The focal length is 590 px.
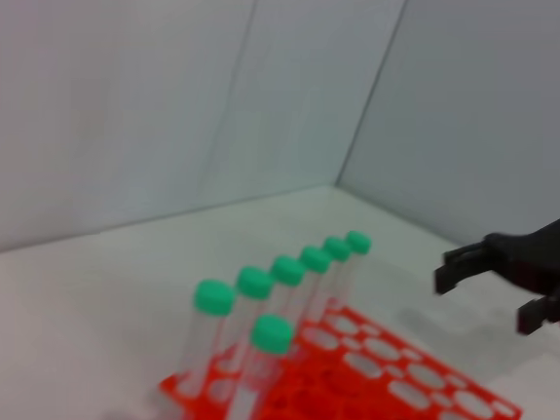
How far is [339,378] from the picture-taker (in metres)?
0.390

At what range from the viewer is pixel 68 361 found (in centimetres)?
39.2

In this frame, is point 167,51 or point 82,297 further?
point 167,51

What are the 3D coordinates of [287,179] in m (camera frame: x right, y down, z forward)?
(0.012, -0.045, 0.878)

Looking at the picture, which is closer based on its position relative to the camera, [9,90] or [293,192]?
[9,90]

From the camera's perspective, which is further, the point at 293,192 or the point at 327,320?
the point at 293,192

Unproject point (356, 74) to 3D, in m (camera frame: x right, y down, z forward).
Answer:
(0.117, -0.207, 0.913)

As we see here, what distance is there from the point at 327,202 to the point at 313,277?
1.774 feet

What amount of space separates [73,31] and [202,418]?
1.010 ft

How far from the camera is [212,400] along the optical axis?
321 millimetres

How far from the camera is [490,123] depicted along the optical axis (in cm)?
90.9

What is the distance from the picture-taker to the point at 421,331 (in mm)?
612

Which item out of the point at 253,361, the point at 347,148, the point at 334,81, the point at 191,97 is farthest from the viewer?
the point at 347,148

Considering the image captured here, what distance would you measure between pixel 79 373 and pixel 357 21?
0.630m

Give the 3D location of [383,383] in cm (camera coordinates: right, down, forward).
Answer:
(7.0, 11.7, 40.0)

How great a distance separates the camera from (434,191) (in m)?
0.965

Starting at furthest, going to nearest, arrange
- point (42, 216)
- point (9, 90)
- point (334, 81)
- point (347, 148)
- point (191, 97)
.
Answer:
point (347, 148) > point (334, 81) > point (191, 97) > point (42, 216) > point (9, 90)

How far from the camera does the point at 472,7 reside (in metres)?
0.900

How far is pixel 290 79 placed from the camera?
754 mm

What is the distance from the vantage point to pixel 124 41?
501 millimetres

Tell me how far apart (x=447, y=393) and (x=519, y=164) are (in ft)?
1.879

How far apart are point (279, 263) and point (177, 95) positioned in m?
0.291

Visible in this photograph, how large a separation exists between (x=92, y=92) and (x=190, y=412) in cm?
29.7
